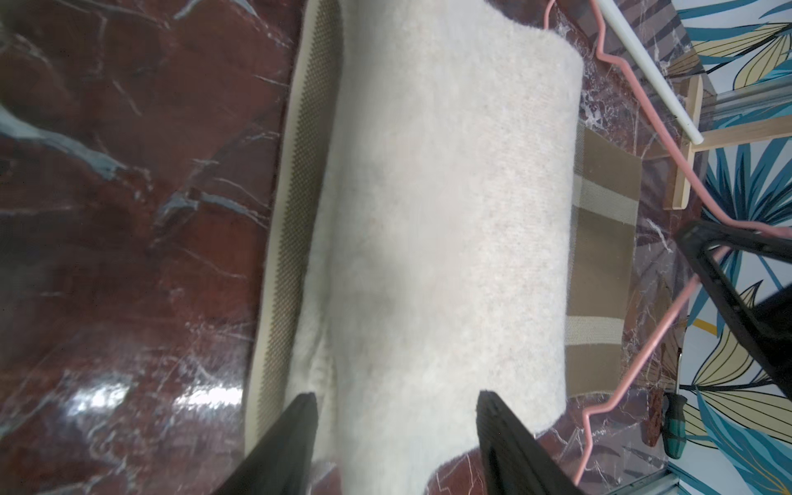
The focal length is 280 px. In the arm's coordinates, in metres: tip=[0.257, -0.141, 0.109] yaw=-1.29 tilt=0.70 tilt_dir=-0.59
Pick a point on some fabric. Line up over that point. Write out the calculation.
Fabric: at (450, 214)
Spot straight below the gripper: (335, 346)
Error right in the picture ≈ 0.062 m
Error up in the picture ≈ 0.064 m
Picture right, in the arm's axes = (cos(yaw), sin(yaw)) = (cos(-1.29), sin(-1.29)) = (0.277, -0.961)
Picture up, in the arm's axes = (-sin(yaw), cos(yaw)) = (0.961, 0.277)
Move = error right × picture right + error up × picture up = 0.062 × (0.277, -0.961) + 0.064 × (0.961, 0.277) = (0.079, -0.042) m
New position = tip + move = (0.257, -0.141) + (0.079, -0.042) = (0.336, -0.183) m
Length of the move = √(0.079² + (-0.042)²) = 0.089 m
Lined up already (within 0.02 m)? 0.089 ≥ 0.02, so no
